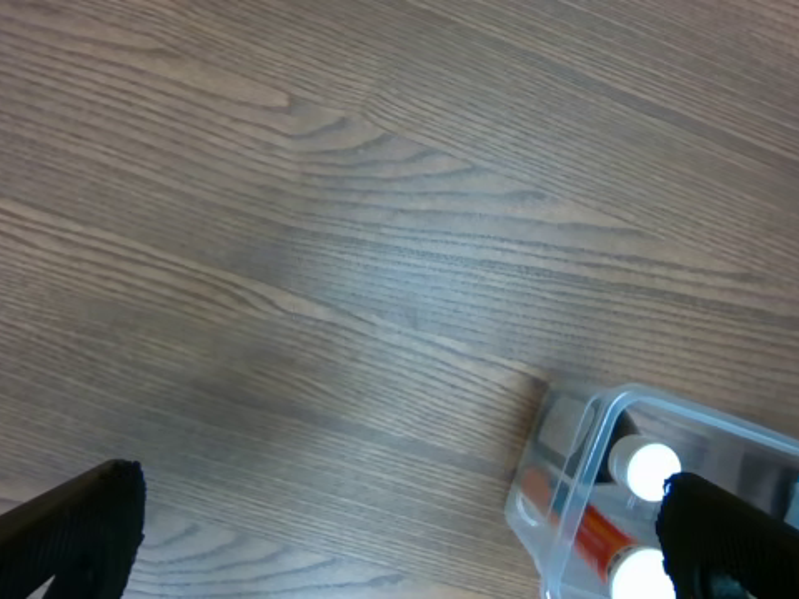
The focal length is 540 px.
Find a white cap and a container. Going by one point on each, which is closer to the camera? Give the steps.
White cap: pixel (643, 460), depth ≈ 27.2 cm
Container: pixel (758, 463), depth ≈ 41.1 cm
Comparison: 27.2 < 41.1
Closer to the camera: white cap
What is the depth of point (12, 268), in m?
0.327
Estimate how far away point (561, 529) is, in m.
0.288
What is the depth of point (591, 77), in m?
0.385
